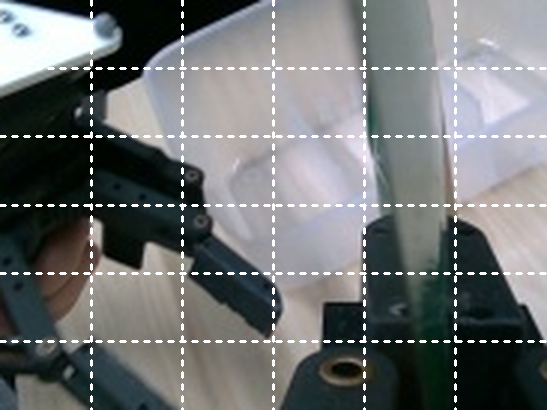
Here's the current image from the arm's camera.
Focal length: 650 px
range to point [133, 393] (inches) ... 8.1
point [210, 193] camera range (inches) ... 15.8
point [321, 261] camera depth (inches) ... 13.1
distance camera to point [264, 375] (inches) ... 12.5
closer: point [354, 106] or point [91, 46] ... point [91, 46]
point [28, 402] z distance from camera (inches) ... 14.1
